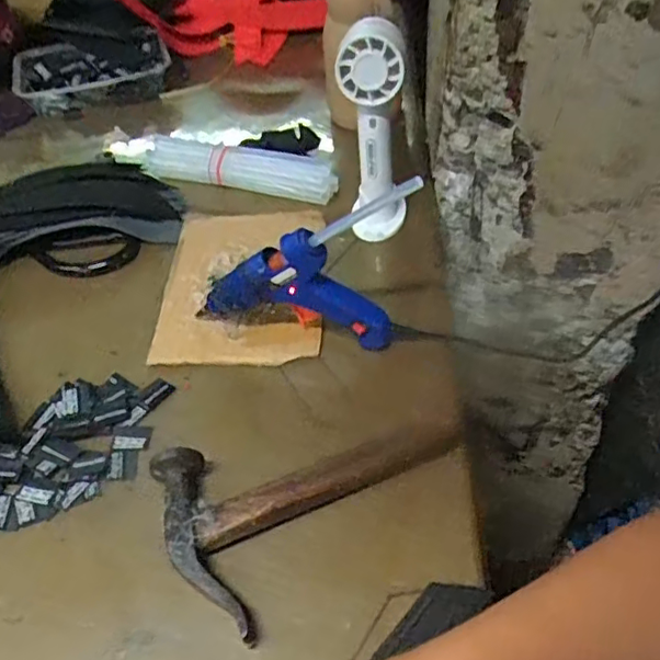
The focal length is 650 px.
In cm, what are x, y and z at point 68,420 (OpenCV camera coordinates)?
(-17.9, 6.2, 44.4)

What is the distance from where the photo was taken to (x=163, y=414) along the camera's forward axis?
45.7cm

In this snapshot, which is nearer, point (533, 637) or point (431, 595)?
point (533, 637)

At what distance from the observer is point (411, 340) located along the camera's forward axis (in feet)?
1.57

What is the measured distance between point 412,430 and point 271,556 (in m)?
0.11

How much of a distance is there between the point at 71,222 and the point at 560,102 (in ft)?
1.33

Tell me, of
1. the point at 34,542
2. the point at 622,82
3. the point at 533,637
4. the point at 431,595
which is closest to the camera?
the point at 533,637

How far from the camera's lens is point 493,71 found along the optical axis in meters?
0.45

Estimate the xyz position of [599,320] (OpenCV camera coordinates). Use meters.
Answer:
(0.259, -0.009, 0.619)

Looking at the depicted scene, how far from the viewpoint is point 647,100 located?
17.80 inches

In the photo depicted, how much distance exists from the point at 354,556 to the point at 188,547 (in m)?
0.10

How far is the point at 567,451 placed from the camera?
2.612 ft

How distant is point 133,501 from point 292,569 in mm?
116

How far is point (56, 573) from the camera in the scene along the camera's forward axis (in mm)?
381

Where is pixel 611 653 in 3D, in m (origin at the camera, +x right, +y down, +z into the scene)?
(0.129, 0.149, 0.290)

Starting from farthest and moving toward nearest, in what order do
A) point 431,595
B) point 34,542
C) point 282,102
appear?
point 282,102
point 34,542
point 431,595

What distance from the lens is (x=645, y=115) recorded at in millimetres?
462

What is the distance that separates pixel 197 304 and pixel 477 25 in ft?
0.93

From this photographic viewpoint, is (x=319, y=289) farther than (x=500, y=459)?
No

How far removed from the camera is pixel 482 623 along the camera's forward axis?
29.4cm

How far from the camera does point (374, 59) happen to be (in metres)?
0.49

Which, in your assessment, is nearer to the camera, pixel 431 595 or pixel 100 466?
pixel 431 595

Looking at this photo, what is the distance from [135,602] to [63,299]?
0.27 m
